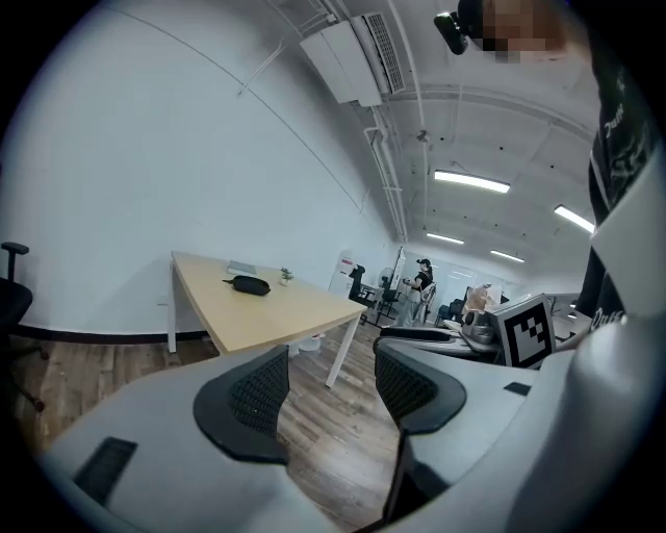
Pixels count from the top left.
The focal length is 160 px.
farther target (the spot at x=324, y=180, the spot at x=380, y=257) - The spot at x=380, y=257.
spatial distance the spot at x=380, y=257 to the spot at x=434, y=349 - 16.5 feet.
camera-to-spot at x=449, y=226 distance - 16.8 feet.
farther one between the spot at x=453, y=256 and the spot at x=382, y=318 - The spot at x=453, y=256.
